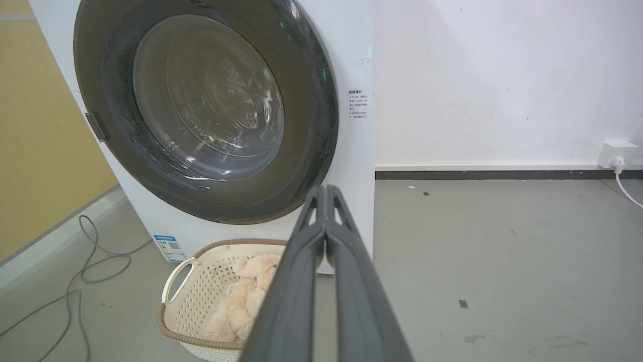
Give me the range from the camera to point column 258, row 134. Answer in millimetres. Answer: 514 millimetres
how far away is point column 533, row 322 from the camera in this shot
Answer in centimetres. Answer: 52.2 centimetres
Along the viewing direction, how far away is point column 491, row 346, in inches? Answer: 19.5 inches
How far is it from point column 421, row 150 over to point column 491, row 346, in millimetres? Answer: 658 millimetres
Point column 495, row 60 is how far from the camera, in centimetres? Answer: 76.7 centimetres
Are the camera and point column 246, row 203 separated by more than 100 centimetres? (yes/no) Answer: No
